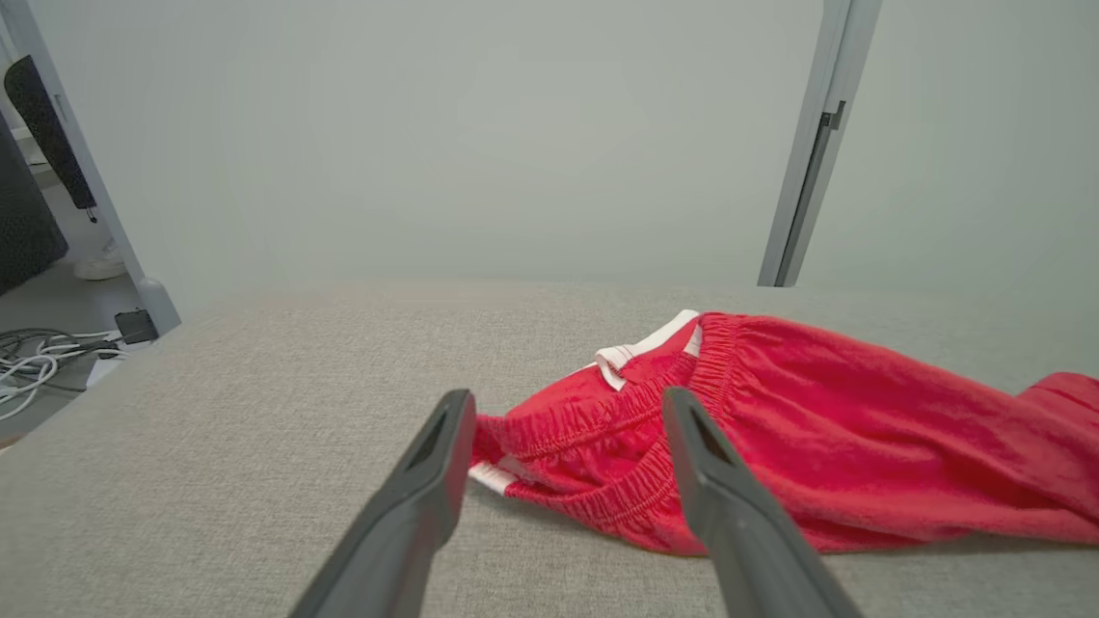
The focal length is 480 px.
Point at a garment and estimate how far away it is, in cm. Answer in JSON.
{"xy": [903, 456], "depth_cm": 20.0}
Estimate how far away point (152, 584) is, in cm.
18.4
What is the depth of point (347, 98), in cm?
59.7
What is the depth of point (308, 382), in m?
0.294
